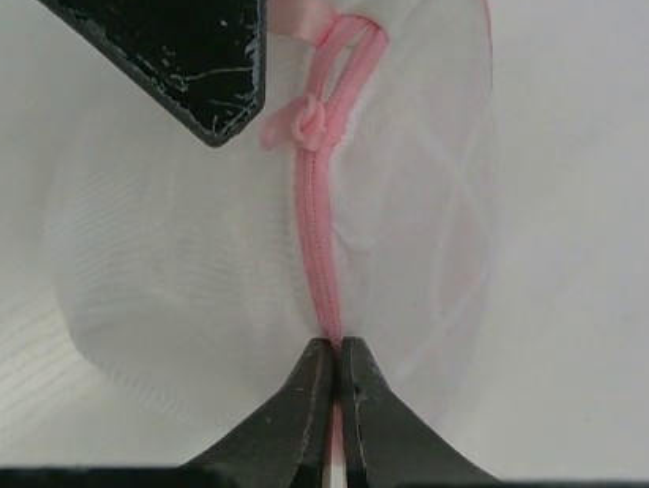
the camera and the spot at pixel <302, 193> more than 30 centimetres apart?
Nope
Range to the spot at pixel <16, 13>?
The spot at pixel <16, 13> sits 26.5 centimetres from the camera.
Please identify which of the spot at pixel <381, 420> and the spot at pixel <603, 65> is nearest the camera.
Weighing the spot at pixel <381, 420> against the spot at pixel <603, 65> for camera distance, the nearer is the spot at pixel <381, 420>.
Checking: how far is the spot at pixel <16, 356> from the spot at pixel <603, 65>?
The real-world distance between the spot at pixel <16, 356> and the spot at pixel <603, 65> is approximately 34.9 centimetres.
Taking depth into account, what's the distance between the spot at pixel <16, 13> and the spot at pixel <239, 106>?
Measured in 3D, the distance from the spot at pixel <16, 13> to the spot at pixel <239, 106> is 20.7 centimetres.
